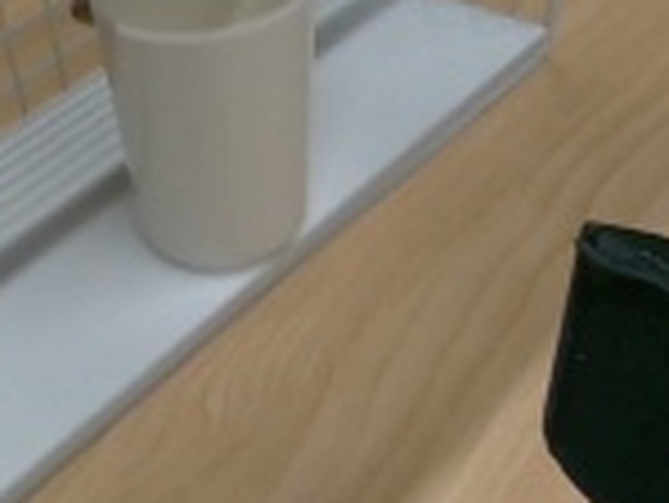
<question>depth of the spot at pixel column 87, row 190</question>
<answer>15.8 inches</answer>
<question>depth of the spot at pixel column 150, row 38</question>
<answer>11.4 inches</answer>
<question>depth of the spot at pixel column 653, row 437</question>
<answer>3.8 inches</answer>
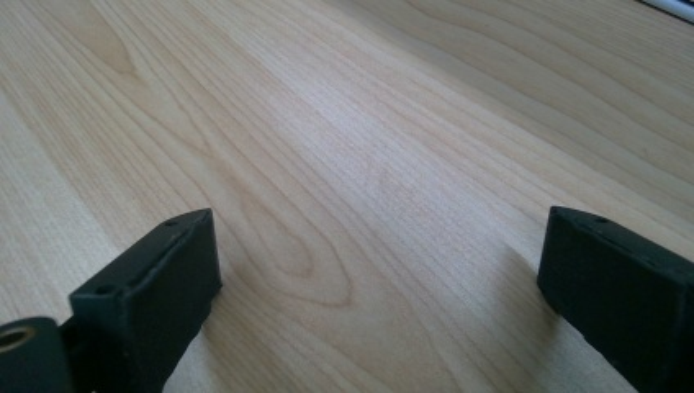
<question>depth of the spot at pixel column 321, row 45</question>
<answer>5.6 inches</answer>
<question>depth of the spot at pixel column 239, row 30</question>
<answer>5.8 inches</answer>
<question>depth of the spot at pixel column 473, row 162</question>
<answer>4.6 inches</answer>
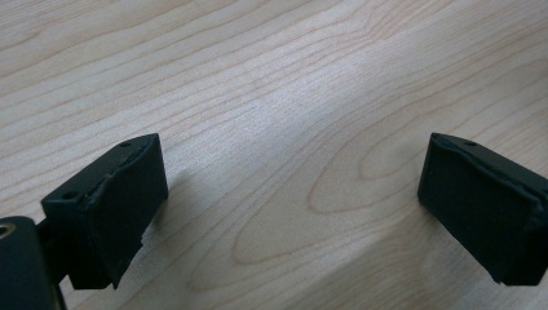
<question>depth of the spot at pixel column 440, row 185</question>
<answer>3.2 inches</answer>
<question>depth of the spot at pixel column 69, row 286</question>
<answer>3.1 inches</answer>
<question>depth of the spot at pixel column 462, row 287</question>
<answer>3.4 inches</answer>
